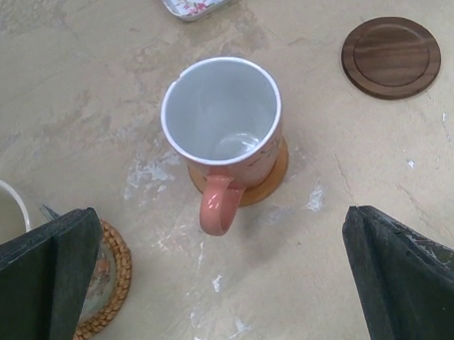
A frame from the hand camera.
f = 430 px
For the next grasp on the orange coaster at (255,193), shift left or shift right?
Right.
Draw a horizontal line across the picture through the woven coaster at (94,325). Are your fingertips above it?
Yes.
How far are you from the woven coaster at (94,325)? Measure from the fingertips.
About 0.259 metres.
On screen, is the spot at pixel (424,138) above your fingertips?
Yes.
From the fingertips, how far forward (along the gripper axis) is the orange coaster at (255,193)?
About 0.135 metres.
